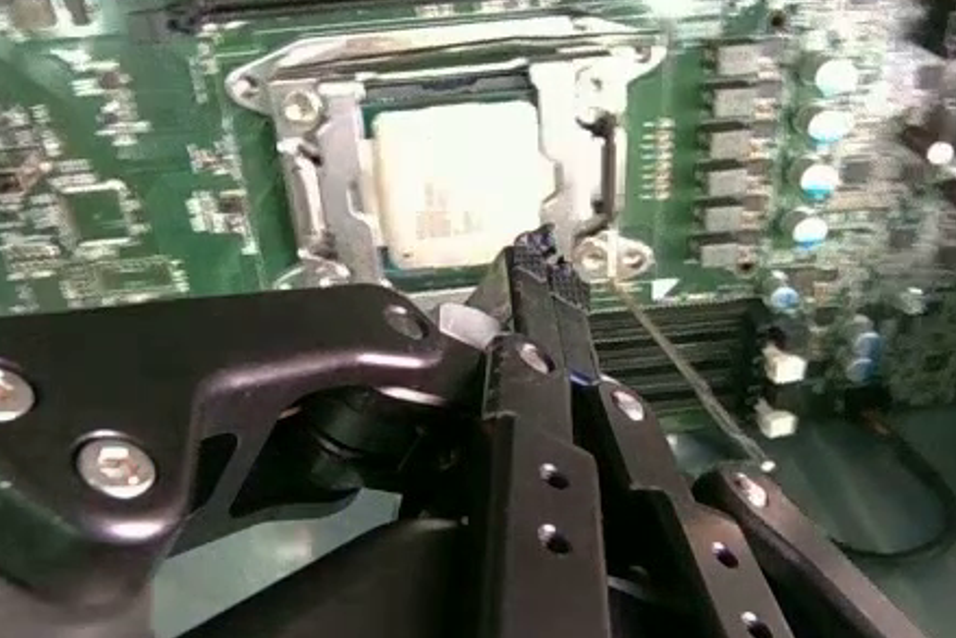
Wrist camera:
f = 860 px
The thin locking lever, when compared with the cpu in the photo, sits on the right.
In image terms, the vertical direction the cpu must move to reach the thin locking lever is down.
